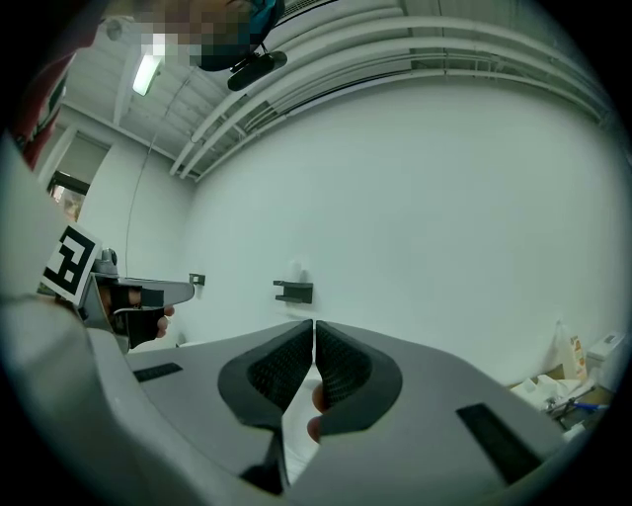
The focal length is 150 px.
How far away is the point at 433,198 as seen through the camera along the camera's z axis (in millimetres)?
500

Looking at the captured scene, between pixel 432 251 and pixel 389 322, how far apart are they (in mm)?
305

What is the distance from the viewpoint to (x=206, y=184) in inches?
63.94

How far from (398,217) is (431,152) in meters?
0.40

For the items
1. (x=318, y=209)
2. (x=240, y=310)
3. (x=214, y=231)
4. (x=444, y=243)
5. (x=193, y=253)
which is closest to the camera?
(x=444, y=243)

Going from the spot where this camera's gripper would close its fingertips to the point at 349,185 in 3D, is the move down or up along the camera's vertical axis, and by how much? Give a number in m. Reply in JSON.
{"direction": "up", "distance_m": 0.367}

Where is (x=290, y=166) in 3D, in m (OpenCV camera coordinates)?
(-0.181, -0.556, 0.916)

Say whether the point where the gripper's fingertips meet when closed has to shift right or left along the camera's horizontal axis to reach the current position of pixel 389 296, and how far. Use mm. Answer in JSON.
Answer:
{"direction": "right", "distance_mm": 272}

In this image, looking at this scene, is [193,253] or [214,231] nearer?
[214,231]

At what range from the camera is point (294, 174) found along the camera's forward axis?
0.88 m

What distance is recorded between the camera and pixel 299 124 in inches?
40.25

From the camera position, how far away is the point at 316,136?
0.89 meters

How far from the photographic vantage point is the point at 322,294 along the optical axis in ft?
2.05

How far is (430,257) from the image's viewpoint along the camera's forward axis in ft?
1.53

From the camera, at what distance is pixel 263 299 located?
76.3 cm

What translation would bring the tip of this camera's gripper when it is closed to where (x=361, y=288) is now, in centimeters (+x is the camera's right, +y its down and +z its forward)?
(18.0, 9.9, 45.2)

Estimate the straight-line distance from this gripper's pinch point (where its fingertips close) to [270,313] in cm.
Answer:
72.3

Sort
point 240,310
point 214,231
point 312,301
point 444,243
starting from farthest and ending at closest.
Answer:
point 214,231, point 240,310, point 312,301, point 444,243

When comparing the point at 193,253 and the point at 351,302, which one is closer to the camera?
the point at 351,302

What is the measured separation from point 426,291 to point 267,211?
3.037ft

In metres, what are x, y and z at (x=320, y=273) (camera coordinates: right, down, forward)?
(0.012, 0.107, 0.652)

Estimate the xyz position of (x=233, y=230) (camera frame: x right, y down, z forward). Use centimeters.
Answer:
(-63.8, -14.0, 103.3)

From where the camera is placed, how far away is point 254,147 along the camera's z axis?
1250 millimetres

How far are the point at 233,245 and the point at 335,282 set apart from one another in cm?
80.0

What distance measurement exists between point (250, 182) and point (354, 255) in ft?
3.39

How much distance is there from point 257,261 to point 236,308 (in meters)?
0.35

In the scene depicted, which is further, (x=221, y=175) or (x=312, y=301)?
(x=221, y=175)
